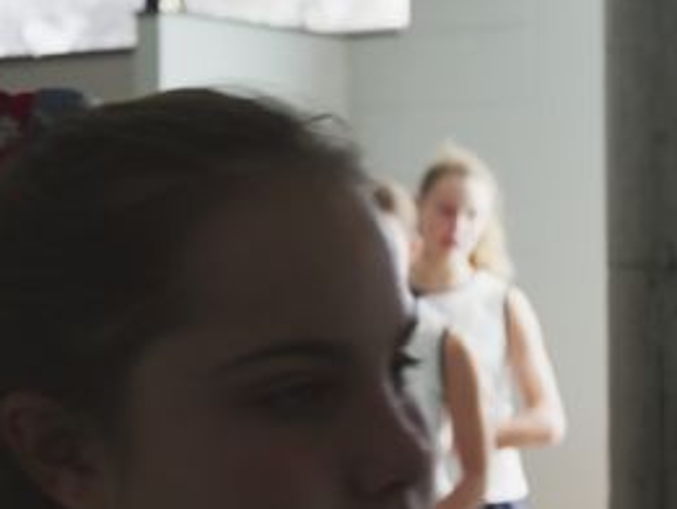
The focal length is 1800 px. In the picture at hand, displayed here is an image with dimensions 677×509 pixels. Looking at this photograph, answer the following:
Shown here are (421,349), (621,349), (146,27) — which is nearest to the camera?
(621,349)

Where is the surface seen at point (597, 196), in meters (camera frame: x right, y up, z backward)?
(0.83, 0.19, -5.71)

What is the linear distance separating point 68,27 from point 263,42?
155 cm

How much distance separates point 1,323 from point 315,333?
0.60 ft

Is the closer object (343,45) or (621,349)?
(621,349)

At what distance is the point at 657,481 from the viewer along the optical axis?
2424 millimetres

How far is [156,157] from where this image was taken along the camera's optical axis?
918 mm

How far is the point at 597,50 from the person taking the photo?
5686mm

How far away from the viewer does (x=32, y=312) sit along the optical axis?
0.92m

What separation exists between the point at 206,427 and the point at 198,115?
0.62ft

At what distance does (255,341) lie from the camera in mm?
849

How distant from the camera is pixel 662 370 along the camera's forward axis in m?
2.41

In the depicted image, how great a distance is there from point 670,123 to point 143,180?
5.05 ft

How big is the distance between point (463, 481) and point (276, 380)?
9.49 ft

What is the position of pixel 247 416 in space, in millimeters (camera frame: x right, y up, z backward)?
(-42, -75, -831)

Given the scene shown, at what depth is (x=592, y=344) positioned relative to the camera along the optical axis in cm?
572

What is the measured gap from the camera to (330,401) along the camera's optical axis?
84 cm

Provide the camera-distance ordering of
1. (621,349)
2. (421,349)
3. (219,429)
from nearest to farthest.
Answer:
1. (219,429)
2. (621,349)
3. (421,349)

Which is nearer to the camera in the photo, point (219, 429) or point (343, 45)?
point (219, 429)

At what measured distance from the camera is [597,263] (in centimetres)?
571

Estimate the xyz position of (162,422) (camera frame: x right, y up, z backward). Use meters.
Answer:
(-0.08, -0.08, -0.86)

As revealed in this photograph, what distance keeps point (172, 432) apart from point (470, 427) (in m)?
2.85

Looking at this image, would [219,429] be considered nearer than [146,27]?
Yes
